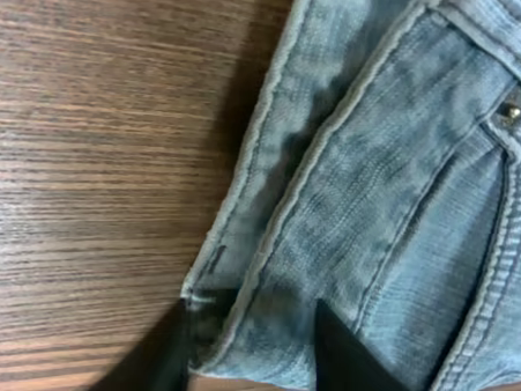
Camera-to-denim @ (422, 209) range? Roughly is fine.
116mm

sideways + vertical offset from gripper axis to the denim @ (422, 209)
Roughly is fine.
53mm right, 14mm up

